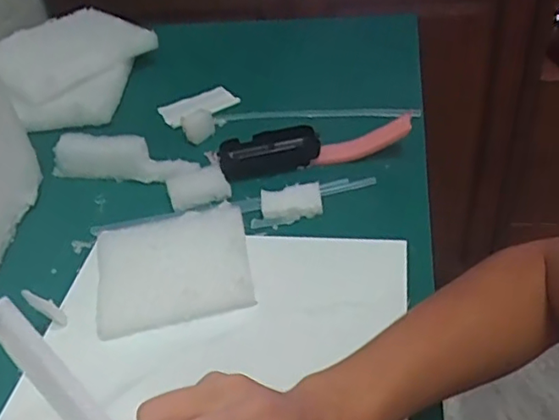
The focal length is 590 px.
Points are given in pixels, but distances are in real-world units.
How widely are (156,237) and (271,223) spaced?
0.115 metres

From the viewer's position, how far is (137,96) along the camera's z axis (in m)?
0.805

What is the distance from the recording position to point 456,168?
53.16 inches

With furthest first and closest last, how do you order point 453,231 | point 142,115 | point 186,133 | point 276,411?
point 453,231 > point 142,115 > point 186,133 > point 276,411

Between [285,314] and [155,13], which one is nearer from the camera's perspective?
[285,314]

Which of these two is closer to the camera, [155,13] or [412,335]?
[412,335]

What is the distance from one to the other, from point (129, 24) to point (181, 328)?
56.5cm

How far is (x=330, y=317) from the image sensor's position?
48.6cm

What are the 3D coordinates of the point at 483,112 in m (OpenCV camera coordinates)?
(0.476, -0.228, 1.367)

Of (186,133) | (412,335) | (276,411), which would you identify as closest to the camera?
(276,411)

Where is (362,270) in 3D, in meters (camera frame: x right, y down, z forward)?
(0.072, 0.052, 0.505)

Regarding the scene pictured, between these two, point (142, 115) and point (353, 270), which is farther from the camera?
point (142, 115)

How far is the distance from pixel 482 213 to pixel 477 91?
0.301m

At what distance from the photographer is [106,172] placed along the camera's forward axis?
66.2 centimetres

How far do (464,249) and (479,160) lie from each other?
9.55 inches

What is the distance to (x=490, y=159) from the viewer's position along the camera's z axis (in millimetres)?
1349

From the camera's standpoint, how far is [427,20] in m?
1.055

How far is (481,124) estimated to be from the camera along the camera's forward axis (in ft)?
4.585

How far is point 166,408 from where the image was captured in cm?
26.3

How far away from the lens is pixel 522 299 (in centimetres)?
39.8

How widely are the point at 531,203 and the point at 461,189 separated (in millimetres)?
209

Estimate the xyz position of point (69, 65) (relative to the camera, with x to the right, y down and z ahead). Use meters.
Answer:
(-0.293, -0.202, 0.819)

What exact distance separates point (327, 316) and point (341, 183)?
172 millimetres
